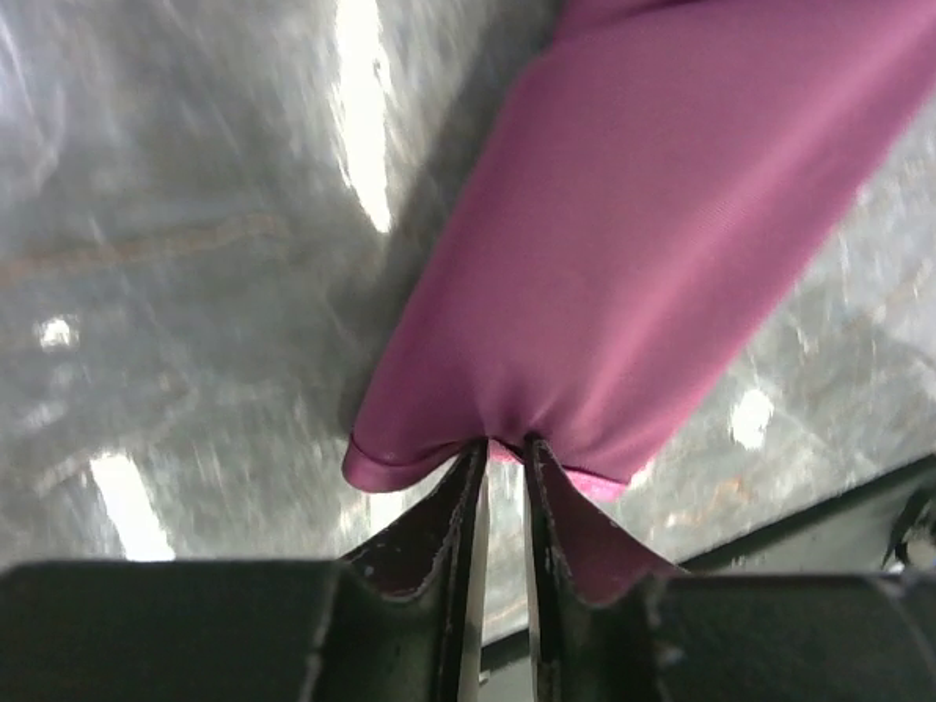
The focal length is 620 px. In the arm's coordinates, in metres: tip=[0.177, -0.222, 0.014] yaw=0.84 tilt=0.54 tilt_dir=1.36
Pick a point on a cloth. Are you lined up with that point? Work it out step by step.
Cloth: at (660, 267)
Where the gripper would land: (498, 448)
Gap right in the picture ≈ 0.040 m
Gap up in the picture ≈ 0.041 m
Picture right, in the arm's axes = (cos(yaw), sin(yaw)) = (cos(0.84), sin(0.84)) = (0.667, 0.745)
Picture up, in the arm's axes = (-sin(yaw), cos(yaw)) = (-0.745, 0.667)
Move = gap right × picture right + gap up × picture up = 0.040 × (0.667, 0.745) + 0.041 × (-0.745, 0.667) = (-0.004, 0.057) m
Target = tip + move = (0.177, -0.222) + (-0.004, 0.057) = (0.173, -0.165) m
Length of the move = √((-0.004)² + 0.057²) = 0.057 m
Lined up (within 0.02 m)? 0.057 ≥ 0.02, so no
